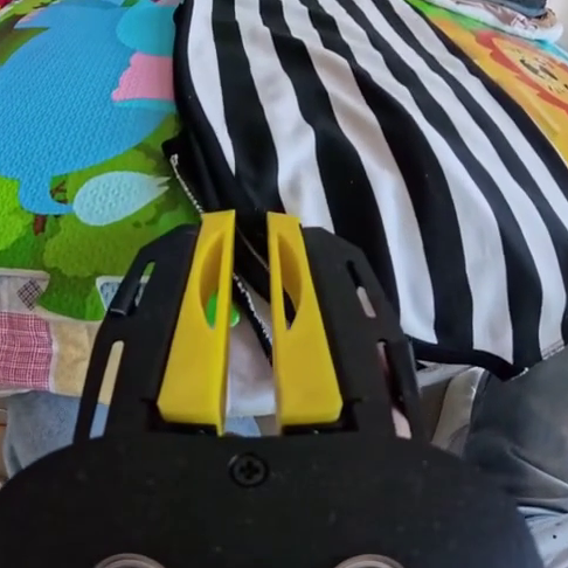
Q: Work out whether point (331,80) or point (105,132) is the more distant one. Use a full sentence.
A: Of point (331,80) and point (105,132), the more remote from the camera is point (331,80).
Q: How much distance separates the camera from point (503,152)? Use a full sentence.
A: In camera coordinates, point (503,152) has a depth of 283mm.
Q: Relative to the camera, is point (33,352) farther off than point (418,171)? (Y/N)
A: N
